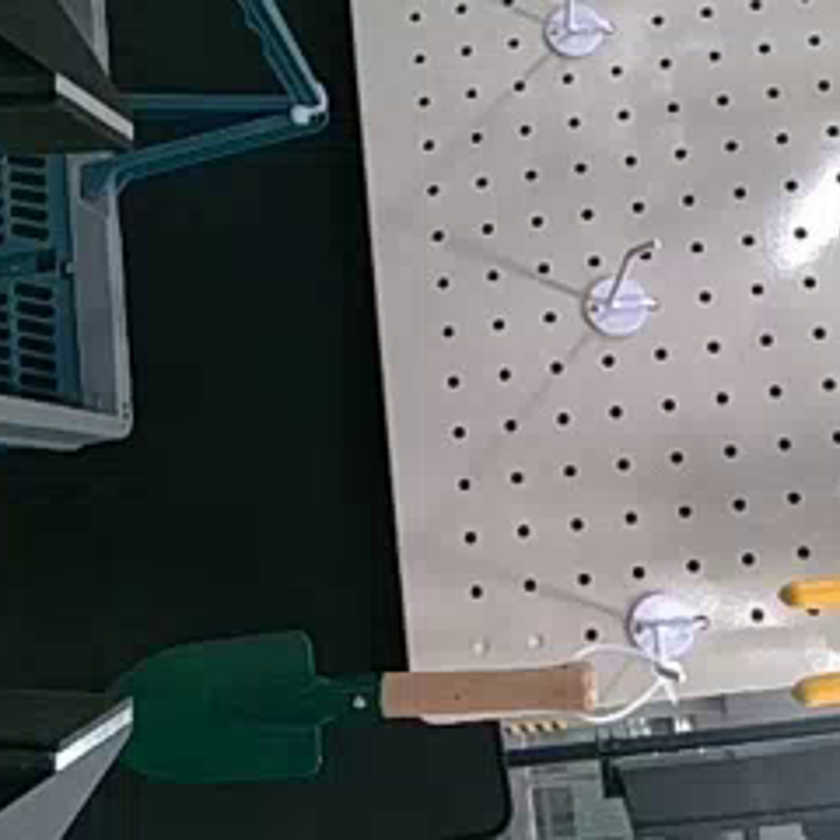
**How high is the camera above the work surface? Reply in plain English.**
It's 435 millimetres up.

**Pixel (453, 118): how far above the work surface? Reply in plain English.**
It's 23 millimetres up.

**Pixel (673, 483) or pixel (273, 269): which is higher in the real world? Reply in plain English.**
Pixel (673, 483) is higher.

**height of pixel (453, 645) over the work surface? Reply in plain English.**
Its height is 22 millimetres.

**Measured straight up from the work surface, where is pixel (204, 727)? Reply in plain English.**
Its height is 88 millimetres.

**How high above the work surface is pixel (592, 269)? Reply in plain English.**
It's 25 millimetres up.

